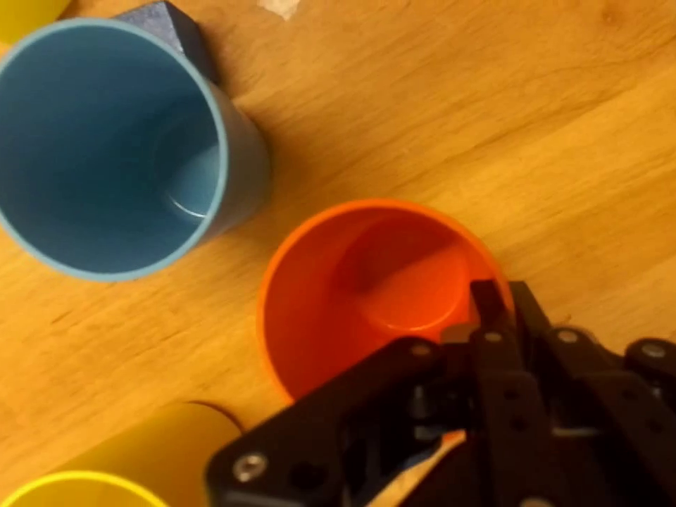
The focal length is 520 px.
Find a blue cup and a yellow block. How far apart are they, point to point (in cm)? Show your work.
Blue cup: pixel (124, 164), depth ≈ 22.0 cm
Yellow block: pixel (9, 27), depth ≈ 21.6 cm
Difference across the image ≈ 7.3 cm
Depth difference = 22.0 − 21.6 = 0.4 cm
Distance = √(difference across the image² + depth difference²) = √(7.3² + 0.4²) = 7.3 cm
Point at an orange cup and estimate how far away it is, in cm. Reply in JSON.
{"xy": [375, 266], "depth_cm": 22.6}
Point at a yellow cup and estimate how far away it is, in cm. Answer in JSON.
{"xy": [140, 470], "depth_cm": 18.0}
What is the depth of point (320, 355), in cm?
19.3
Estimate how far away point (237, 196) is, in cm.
17.4
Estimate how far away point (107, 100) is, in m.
0.194
